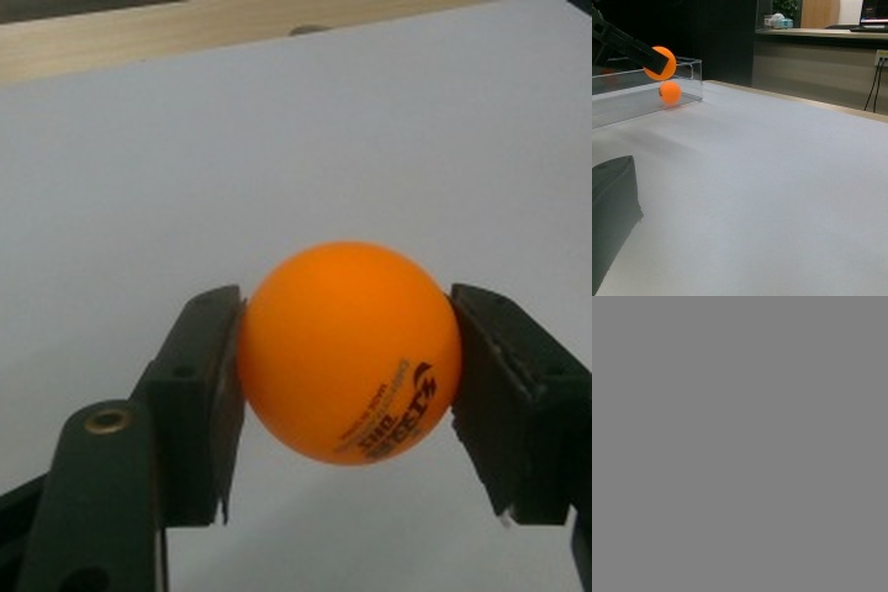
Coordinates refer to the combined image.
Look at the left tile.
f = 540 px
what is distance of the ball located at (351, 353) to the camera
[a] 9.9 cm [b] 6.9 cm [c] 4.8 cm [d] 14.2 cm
b
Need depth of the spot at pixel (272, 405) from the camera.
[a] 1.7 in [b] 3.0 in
b
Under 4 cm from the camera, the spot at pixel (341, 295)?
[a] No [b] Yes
a
